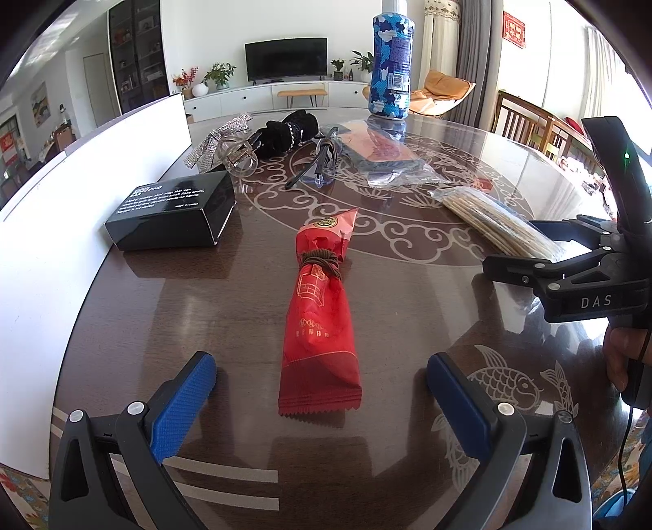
From the lens, the surface at x=502, y=321 is about 5.1 inches away.
The distance between the lens and the surface at x=459, y=374 is 3.4 inches.
A string stretched from the surface at x=230, y=78 to the surface at x=459, y=374 would measure 125.7 inches.
The camera is separated from the surface at x=230, y=78 by 78.3 inches.
Out of the surface at x=281, y=104 and the surface at x=103, y=301, closest to the camera is the surface at x=103, y=301.
The straight-line distance between the surface at x=507, y=315 and the surface at x=281, y=104 is 111.7 inches.
From the lens, the surface at x=262, y=386 is about 4.3 inches away.
